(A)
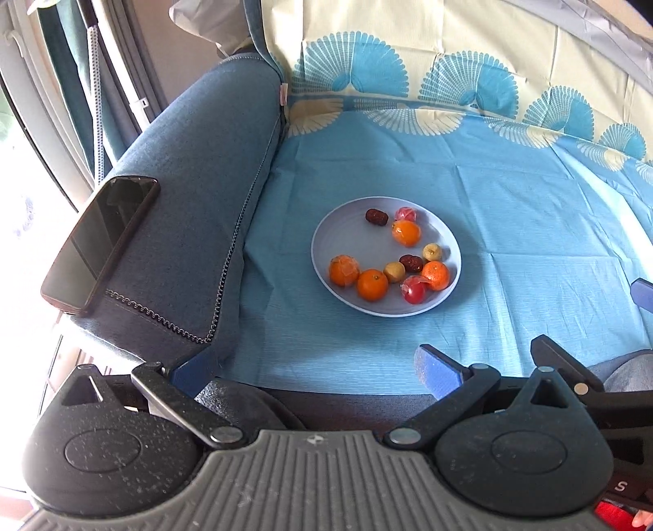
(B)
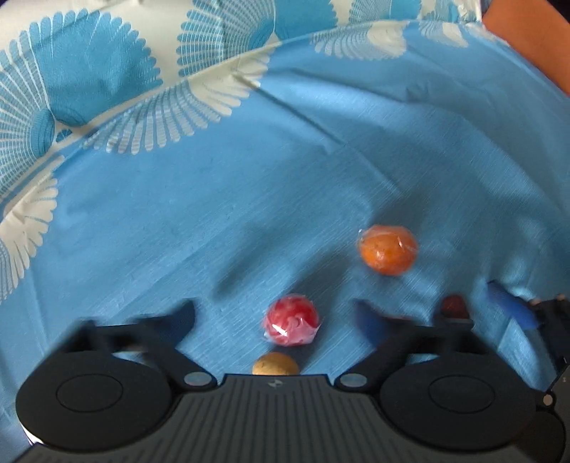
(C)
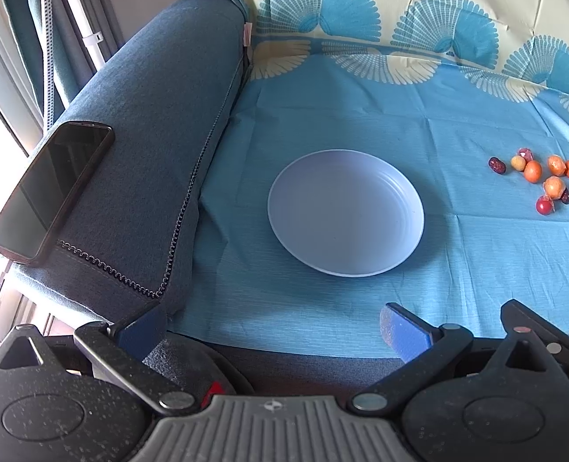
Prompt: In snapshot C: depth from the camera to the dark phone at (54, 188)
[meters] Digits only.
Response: 0.245

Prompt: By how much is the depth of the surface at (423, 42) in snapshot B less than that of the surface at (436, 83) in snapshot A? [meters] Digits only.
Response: 0.219

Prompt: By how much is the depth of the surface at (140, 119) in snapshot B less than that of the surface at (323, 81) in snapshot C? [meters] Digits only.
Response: 0.352

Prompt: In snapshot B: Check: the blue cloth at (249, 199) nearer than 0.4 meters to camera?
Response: yes

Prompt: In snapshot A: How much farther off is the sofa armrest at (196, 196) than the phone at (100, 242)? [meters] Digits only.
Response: 0.091

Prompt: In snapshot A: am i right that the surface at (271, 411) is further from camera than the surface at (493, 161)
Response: no

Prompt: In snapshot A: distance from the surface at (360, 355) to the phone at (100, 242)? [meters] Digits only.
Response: 0.293

